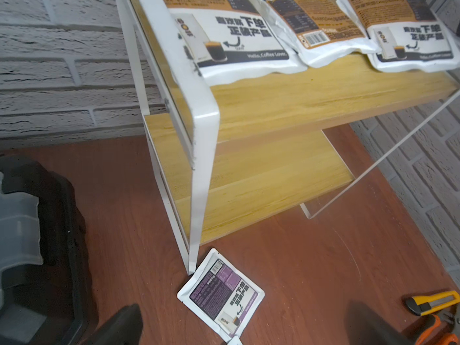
Question: Side of the bag at 306,19 with respect to the end effector: left or right?
Answer: Right.

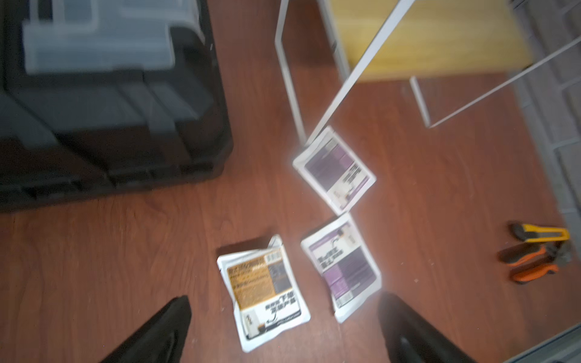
Question: Side of the black toolbox at 124,130 with respect to the end effector: left or right?
Answer: Left.

